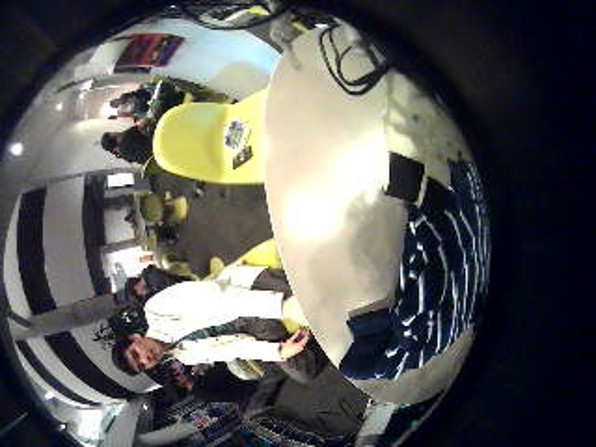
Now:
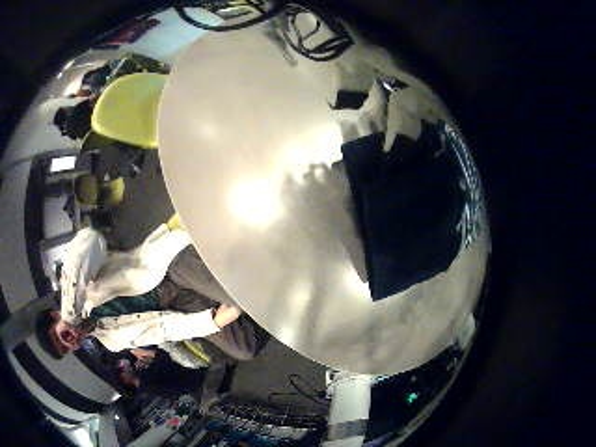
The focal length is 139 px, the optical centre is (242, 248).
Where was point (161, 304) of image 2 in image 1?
[237, 329]
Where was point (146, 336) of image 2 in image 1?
[219, 354]
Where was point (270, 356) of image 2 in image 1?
[319, 377]
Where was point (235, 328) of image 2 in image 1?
[298, 358]
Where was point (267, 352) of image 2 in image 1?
[316, 373]
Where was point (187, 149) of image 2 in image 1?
[312, 259]
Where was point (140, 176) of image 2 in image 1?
[203, 197]
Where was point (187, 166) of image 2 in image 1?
[312, 273]
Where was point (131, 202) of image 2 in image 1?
[194, 219]
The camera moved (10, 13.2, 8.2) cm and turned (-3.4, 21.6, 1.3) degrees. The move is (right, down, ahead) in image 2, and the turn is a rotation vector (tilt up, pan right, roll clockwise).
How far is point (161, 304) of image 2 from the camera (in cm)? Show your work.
Same point in image 1: (237, 329)
Lens distortion: too large to triangulate
Depth ≈ 56.0 cm
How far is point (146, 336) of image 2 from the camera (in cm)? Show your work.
Same point in image 1: (219, 354)
Lens distortion: too large to triangulate
Depth ≈ 47.3 cm
